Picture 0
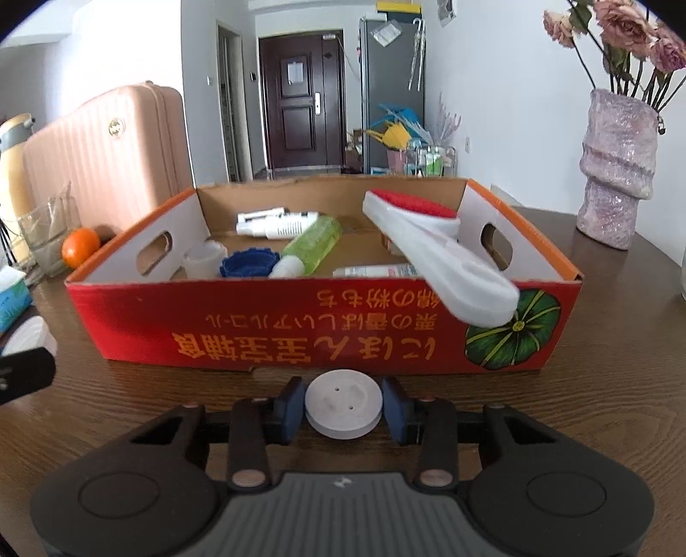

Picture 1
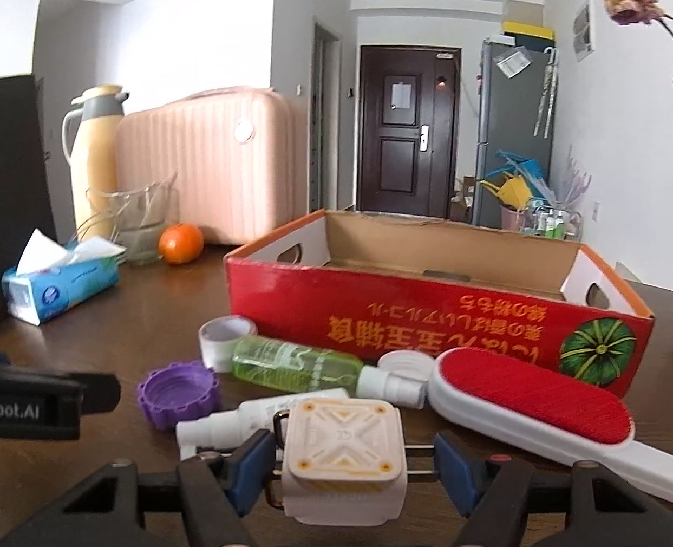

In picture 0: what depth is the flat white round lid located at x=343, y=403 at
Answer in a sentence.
Relative to the camera, the flat white round lid located at x=343, y=403 sits at a depth of 147 millimetres.

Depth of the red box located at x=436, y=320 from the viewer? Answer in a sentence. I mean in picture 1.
Relative to the camera, the red box located at x=436, y=320 sits at a depth of 270 millimetres.

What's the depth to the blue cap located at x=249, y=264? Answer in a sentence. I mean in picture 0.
From the lens, the blue cap located at x=249, y=264 is about 277 millimetres away.

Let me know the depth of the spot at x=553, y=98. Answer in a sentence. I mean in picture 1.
In camera coordinates, the spot at x=553, y=98 has a depth of 2476 millimetres.

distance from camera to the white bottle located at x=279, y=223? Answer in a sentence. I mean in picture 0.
The range from the camera to the white bottle located at x=279, y=223 is 340 millimetres.

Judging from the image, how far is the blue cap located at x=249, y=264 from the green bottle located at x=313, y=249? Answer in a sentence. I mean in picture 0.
Between the blue cap located at x=249, y=264 and the green bottle located at x=313, y=249, the distance is 60 millimetres.

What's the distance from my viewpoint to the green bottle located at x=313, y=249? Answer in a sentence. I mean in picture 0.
The distance from the camera to the green bottle located at x=313, y=249 comes out to 278 millimetres.

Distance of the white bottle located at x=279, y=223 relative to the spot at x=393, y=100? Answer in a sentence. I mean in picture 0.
In the real scene, the spot at x=393, y=100 and the white bottle located at x=279, y=223 are separated by 2736 millimetres, point to point.

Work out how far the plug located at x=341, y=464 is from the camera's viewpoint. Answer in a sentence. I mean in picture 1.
The z-distance from the camera to the plug located at x=341, y=464 is 111 millimetres.

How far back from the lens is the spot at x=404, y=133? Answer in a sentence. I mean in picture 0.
From the lens, the spot at x=404, y=133 is about 2166 millimetres away.

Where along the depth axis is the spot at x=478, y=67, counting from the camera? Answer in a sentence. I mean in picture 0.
Looking through the camera, the spot at x=478, y=67 is about 1160 millimetres away.

